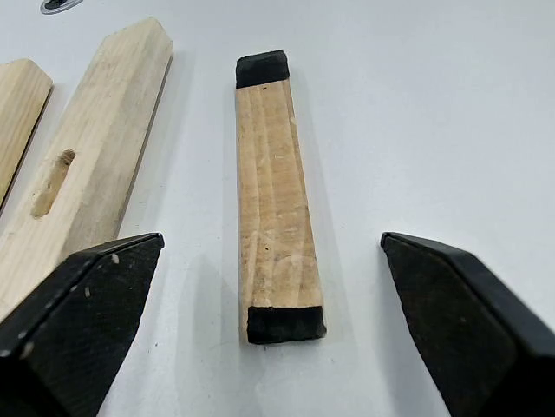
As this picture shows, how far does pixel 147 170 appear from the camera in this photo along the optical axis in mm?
135

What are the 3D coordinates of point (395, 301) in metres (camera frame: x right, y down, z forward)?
(0.042, 0.026, 0.091)

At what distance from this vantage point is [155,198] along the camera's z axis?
127mm

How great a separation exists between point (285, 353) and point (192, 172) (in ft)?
0.30

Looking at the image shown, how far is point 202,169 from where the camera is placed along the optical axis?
0.13 meters

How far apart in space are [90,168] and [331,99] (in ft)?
0.38

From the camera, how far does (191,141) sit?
0.14 metres

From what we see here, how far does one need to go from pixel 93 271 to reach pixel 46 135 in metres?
0.15

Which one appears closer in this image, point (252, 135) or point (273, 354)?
point (273, 354)

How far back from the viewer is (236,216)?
4.53 inches

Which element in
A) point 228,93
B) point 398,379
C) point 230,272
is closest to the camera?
point 398,379

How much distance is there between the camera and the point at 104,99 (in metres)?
0.13

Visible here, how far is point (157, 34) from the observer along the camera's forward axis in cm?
15.1

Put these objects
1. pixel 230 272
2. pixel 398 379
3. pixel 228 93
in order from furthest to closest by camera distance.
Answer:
1. pixel 228 93
2. pixel 230 272
3. pixel 398 379

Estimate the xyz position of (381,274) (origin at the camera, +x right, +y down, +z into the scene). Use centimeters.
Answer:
(3.9, 1.8, 9.6)

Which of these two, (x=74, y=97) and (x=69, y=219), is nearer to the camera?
(x=69, y=219)

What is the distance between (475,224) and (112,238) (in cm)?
14.8

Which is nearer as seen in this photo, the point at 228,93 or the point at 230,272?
the point at 230,272

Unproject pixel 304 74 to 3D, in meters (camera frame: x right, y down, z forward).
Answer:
(0.017, -0.082, 0.144)

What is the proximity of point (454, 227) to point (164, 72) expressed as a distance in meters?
0.17

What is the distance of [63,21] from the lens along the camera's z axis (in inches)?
8.52

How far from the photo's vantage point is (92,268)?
64mm

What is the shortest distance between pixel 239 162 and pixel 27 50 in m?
0.24
